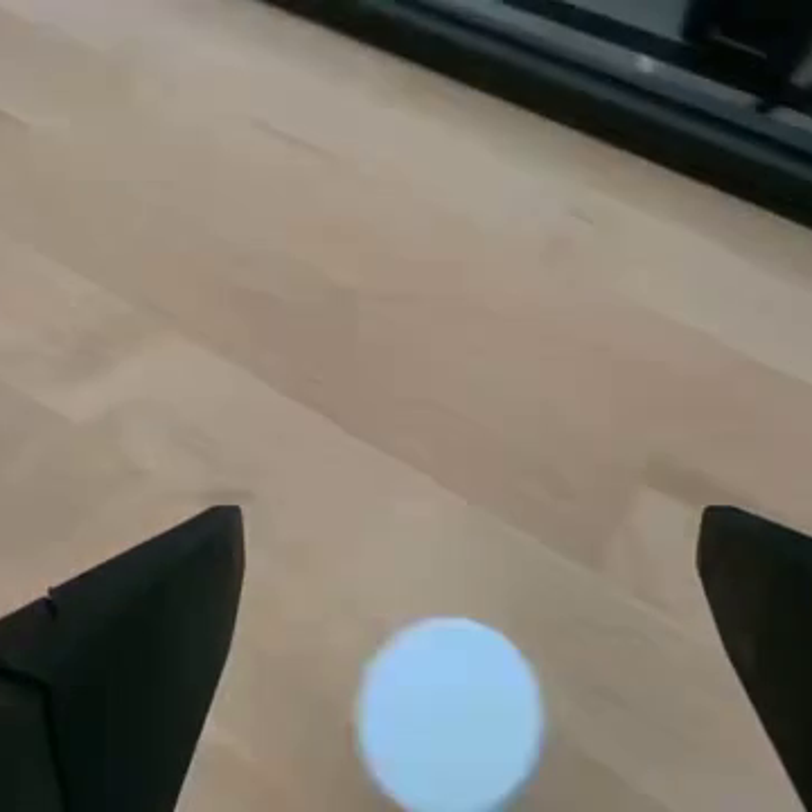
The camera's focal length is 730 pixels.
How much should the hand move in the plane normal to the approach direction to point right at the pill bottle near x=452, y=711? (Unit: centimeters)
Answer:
Shift 0.5 cm right and 9.4 cm down.
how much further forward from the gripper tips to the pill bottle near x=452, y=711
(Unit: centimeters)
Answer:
6.4 cm ahead.
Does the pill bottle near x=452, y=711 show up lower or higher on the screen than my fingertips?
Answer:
In the image, the pill bottle near x=452, y=711 appears lower than the fingertips.
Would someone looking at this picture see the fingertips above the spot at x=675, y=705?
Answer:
Yes.
